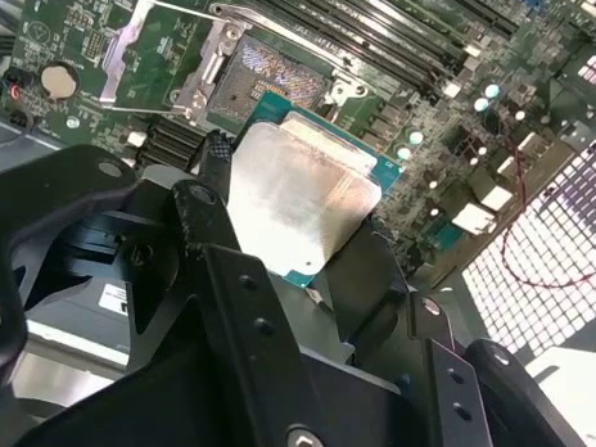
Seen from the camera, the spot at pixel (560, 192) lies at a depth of 0.298 m.
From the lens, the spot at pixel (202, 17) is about 0.278 m away.
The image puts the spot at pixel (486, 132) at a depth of 0.324 m.
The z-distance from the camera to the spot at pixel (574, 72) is 0.296 m.
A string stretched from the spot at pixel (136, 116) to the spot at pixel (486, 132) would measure 0.216 m.
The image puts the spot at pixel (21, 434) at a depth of 0.056 m.
